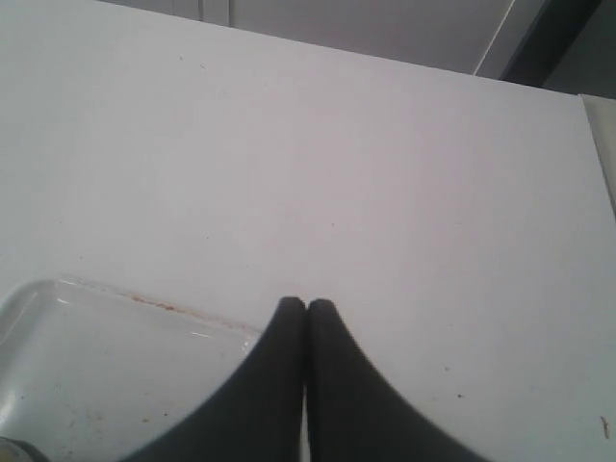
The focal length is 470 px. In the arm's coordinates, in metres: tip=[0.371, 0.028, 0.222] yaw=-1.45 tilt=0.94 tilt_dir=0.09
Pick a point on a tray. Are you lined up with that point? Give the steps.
Tray: at (88, 357)
Spot straight below the gripper: (280, 451)
Error right in the picture ≈ -0.130 m
Error up in the picture ≈ 0.054 m
Picture right, in the arm's axes = (cos(yaw), sin(yaw)) = (cos(-1.45), sin(-1.45)) = (0.121, -0.993)
Picture up, in the arm's axes = (-sin(yaw), cos(yaw)) = (0.993, 0.121)
Move = error right × picture right + error up × picture up = -0.130 × (0.121, -0.993) + 0.054 × (0.993, 0.121) = (0.038, 0.136) m
Target = tip + move = (0.371, 0.028) + (0.038, 0.136) = (0.409, 0.164) m
Distance to move = √(0.038² + 0.136²) = 0.141 m
Lined up (within 0.02 m)? 0.141 ≥ 0.02, so no
